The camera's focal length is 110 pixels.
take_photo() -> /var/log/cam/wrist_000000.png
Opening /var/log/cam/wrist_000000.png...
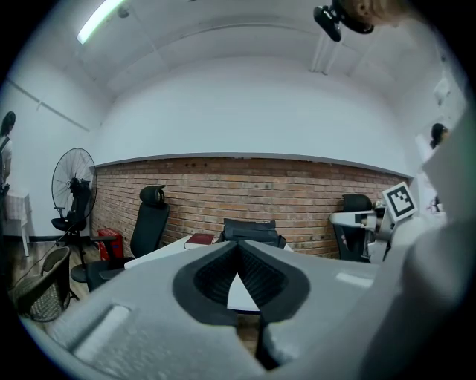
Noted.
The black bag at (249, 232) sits 585 millimetres from the camera.
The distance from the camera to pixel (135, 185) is 1015 millimetres.
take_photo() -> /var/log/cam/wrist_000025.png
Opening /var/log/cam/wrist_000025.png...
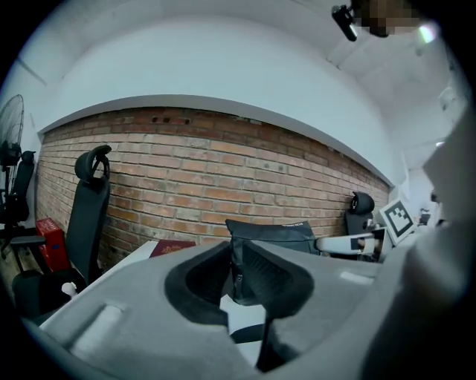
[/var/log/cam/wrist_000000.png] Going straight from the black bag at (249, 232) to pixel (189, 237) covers 449 millimetres.
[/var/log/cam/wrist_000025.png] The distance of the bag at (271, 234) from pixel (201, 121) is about 598 millimetres.
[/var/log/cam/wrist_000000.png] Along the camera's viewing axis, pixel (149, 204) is 811 millimetres out.
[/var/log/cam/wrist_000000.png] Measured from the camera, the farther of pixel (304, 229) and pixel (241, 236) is pixel (304, 229).
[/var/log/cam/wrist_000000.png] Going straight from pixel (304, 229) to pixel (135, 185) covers 1735 millimetres.
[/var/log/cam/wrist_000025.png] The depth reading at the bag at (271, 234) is 303 millimetres.
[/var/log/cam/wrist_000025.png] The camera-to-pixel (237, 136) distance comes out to 549 millimetres.
